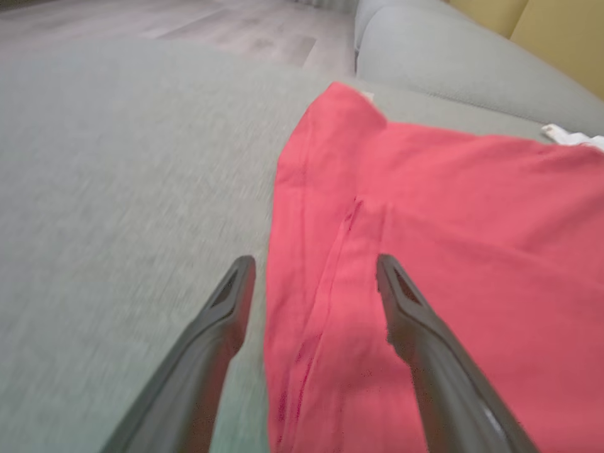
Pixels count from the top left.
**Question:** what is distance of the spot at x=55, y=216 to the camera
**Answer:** Depth: 5.6 inches.

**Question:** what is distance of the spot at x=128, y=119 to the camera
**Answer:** Depth: 8.1 inches.

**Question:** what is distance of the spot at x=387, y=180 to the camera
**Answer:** Depth: 7.5 inches.

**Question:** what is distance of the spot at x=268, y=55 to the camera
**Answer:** Depth: 64.4 inches.

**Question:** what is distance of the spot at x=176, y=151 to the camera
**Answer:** Depth: 7.3 inches.

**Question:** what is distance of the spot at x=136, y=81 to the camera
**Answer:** Depth: 10.0 inches.

